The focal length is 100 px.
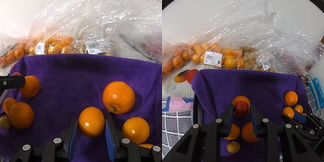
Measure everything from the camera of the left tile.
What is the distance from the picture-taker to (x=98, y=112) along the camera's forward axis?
0.365 feet

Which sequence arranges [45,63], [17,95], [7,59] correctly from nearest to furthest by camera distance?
[17,95] < [45,63] < [7,59]

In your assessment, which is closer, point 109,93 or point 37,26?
point 109,93

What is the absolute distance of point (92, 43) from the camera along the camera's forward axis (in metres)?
0.212

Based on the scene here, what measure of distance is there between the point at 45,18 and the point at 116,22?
0.633 ft

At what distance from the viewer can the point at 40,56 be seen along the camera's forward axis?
0.220 m

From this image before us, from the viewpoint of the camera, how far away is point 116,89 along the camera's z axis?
0.385 ft

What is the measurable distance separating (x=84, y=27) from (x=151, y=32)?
14.6cm

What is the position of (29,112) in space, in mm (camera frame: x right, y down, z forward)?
(-76, 43, 134)

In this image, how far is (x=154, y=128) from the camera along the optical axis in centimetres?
10.3

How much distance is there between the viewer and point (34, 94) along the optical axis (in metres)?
0.176

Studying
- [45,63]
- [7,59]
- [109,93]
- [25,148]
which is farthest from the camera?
[7,59]

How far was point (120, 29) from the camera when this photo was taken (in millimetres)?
165

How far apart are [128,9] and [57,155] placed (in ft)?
0.728

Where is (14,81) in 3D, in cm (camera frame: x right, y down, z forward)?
(-9.3, -0.3, 12.3)

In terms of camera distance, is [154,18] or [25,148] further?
[154,18]

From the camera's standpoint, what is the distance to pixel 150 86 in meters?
0.143

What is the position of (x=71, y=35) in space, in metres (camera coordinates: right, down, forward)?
(-0.029, -0.123, 0.264)

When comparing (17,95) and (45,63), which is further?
(45,63)

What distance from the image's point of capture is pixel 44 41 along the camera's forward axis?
0.267 meters

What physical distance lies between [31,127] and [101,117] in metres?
0.110

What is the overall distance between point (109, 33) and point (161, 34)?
0.328 ft

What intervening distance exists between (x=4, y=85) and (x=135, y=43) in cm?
23.3
